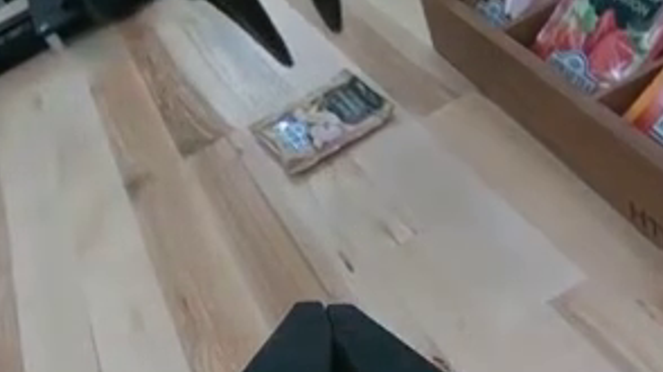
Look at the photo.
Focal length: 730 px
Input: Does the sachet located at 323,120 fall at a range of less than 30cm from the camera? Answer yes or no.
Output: no
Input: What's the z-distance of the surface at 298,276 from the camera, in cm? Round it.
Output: around 37cm
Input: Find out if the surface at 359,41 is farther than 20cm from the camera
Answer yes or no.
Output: yes
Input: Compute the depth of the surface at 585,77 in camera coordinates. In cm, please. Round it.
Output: around 36cm
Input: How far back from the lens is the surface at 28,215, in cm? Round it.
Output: around 49cm
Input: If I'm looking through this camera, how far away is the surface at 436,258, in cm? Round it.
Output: around 36cm
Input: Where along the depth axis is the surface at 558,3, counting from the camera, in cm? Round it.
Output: around 39cm
